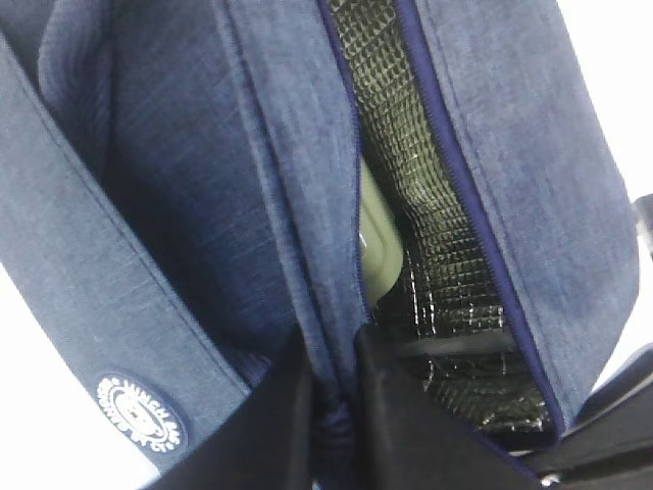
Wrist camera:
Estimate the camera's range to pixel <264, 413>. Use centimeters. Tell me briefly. Roughly 8.0 cm from the viewpoint.
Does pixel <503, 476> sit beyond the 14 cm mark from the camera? no
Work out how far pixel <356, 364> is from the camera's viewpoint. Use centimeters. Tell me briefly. 10.0 cm from the camera.
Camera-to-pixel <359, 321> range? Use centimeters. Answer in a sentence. That's 10.3 cm.
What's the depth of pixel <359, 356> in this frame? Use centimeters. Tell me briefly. 10.0 cm or so.
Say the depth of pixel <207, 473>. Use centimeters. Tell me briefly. Around 6.4 cm.
